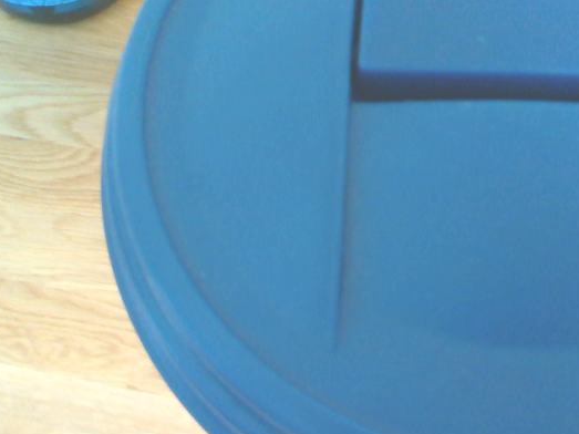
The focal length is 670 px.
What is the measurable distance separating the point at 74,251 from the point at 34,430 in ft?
0.361

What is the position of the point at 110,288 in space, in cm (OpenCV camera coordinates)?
(-11.1, 4.4, 41.8)

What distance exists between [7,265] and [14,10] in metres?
0.202

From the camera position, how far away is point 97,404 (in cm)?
38.6

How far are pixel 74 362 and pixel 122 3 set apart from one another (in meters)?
0.279

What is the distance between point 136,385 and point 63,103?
0.706ft

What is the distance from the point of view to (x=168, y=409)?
38.3cm

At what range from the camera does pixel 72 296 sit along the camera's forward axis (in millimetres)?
417

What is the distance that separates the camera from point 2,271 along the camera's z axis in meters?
0.427

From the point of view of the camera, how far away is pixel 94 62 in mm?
500

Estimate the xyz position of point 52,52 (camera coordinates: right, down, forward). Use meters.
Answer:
(-0.176, -0.122, 0.505)

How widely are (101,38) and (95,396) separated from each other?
269mm

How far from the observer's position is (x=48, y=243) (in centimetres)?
43.5

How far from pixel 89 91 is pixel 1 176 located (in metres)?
0.086

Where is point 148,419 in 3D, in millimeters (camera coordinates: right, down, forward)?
(-79, 114, 380)

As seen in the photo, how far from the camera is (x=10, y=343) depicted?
0.405m

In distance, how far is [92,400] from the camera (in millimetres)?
387

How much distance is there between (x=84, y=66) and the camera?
0.498 m
